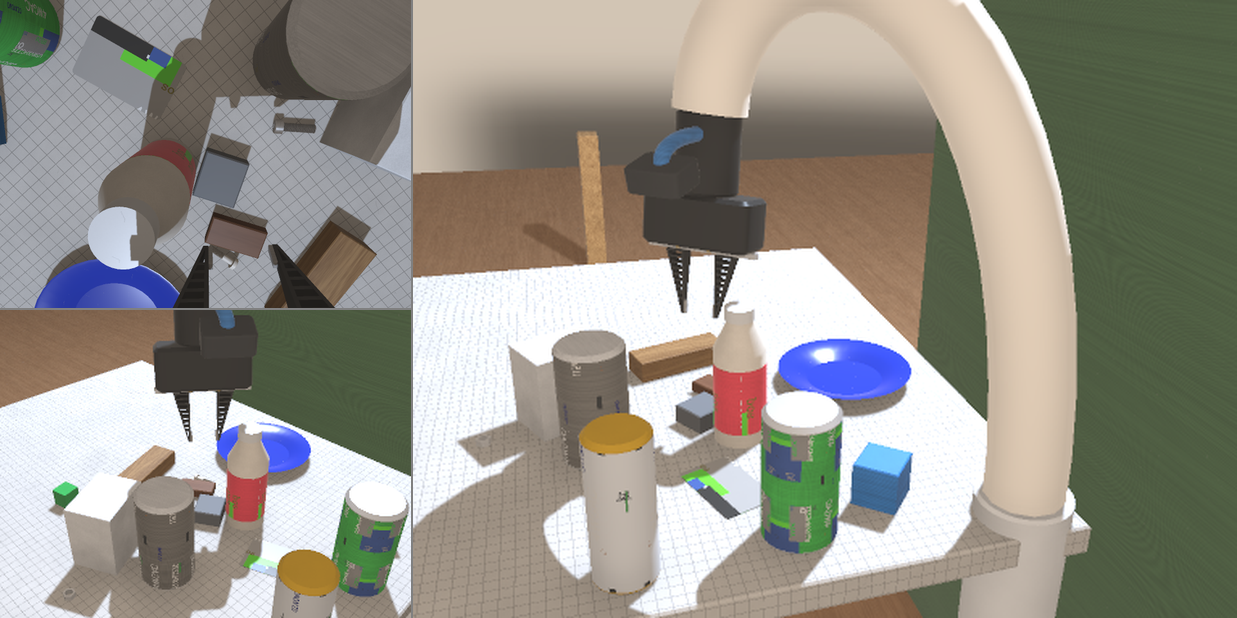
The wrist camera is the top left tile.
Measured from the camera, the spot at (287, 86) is 181 mm away.
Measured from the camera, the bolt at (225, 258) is 281 mm away.
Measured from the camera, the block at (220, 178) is 253 mm away.
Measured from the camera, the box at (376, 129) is 191 mm away.
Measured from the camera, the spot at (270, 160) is 272 mm away.
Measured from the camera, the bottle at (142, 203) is 140 mm away.
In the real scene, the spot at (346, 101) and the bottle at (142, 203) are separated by 195 mm, point to point.
